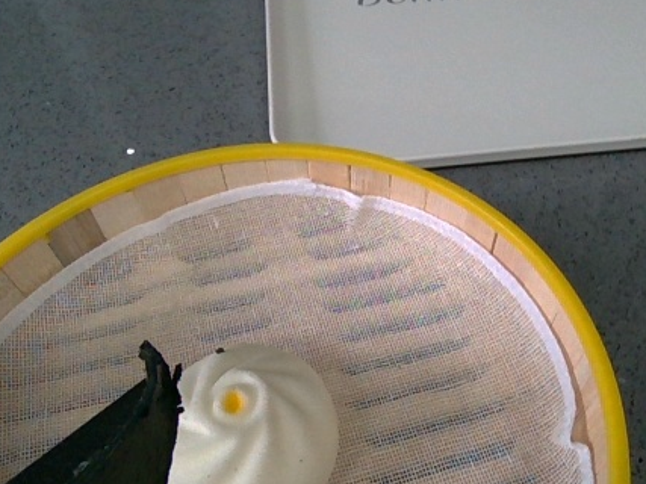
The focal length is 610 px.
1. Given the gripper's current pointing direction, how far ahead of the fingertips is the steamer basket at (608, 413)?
1.8 inches.
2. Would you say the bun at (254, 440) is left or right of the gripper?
Left.
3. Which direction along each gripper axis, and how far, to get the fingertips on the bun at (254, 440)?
Left: 1.6 inches, down: 2.1 inches, forward: 1.6 inches.
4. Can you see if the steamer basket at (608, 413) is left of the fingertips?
No.
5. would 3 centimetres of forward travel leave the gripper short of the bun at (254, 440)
Yes.
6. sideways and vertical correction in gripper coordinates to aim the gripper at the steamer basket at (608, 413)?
Right: 2.2 inches, down: 1.9 inches.
